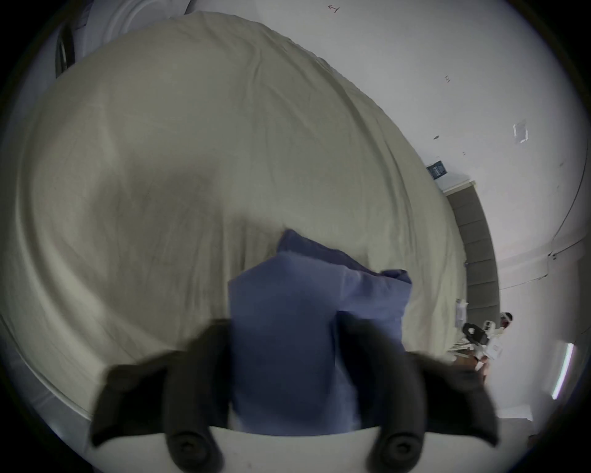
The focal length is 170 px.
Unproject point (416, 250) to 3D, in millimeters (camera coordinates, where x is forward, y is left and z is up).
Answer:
(332, -272, -30)

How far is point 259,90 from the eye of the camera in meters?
0.19

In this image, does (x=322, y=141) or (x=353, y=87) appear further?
(x=353, y=87)

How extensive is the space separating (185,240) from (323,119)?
0.27 metres

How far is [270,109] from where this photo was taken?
191 millimetres

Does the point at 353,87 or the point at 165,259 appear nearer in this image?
the point at 165,259

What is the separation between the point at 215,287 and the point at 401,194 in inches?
15.69

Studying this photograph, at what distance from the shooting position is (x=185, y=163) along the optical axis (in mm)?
127

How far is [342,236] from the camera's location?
0.21m

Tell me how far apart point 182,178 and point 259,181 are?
73mm

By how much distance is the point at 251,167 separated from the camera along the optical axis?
6.34 inches

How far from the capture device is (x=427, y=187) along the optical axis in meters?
0.57

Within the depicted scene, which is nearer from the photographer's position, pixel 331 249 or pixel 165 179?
pixel 165 179

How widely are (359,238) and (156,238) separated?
22.3cm

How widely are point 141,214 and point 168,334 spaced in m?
0.09

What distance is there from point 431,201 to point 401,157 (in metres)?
0.24

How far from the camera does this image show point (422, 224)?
0.40m

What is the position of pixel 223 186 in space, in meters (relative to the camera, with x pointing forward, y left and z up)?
(0.143, 0.064, 0.045)

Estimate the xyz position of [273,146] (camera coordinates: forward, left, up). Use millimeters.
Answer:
(180, 25, 102)

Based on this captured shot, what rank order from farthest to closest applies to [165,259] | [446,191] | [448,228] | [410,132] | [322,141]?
[446,191] → [410,132] → [448,228] → [322,141] → [165,259]

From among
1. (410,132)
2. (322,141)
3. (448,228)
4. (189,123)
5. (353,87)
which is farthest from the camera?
(410,132)

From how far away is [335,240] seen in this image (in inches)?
7.86

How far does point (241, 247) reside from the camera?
0.14 metres
